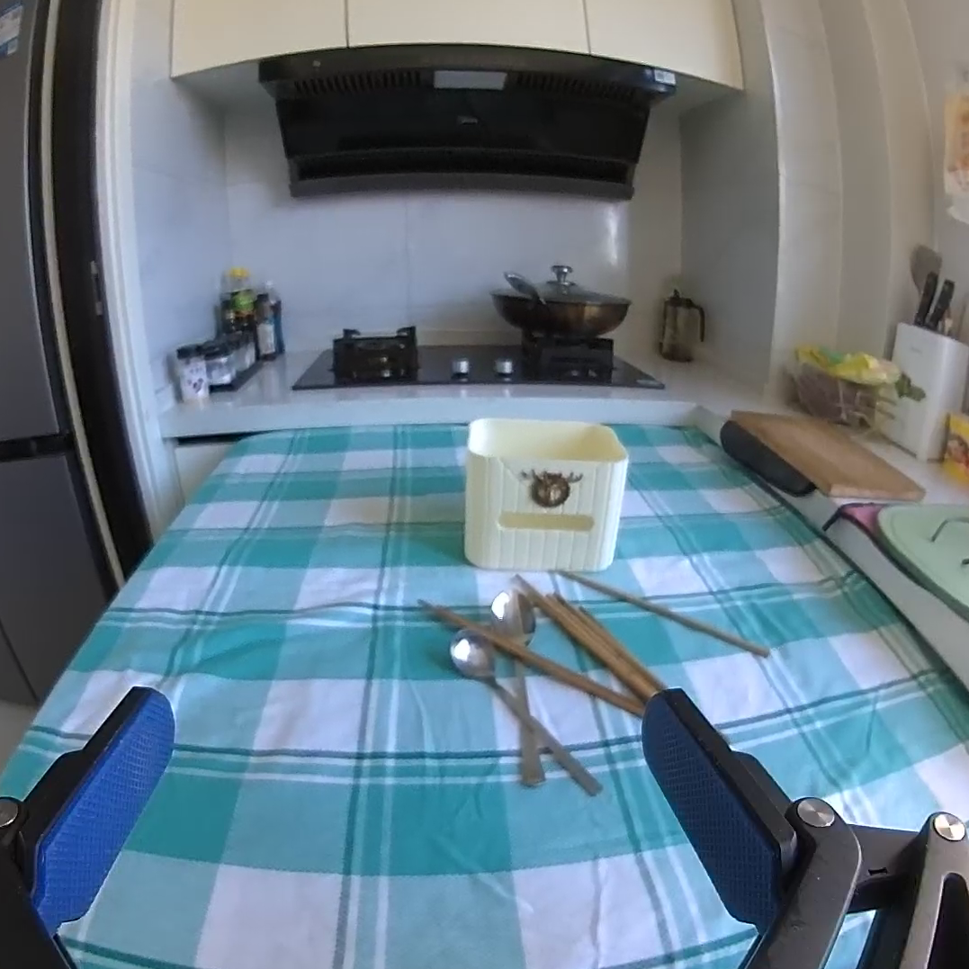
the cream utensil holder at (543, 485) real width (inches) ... 6.2
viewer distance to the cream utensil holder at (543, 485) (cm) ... 52.2
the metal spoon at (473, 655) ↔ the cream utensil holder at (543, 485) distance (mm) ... 184
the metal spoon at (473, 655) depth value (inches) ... 17.3
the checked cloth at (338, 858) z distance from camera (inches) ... 11.6
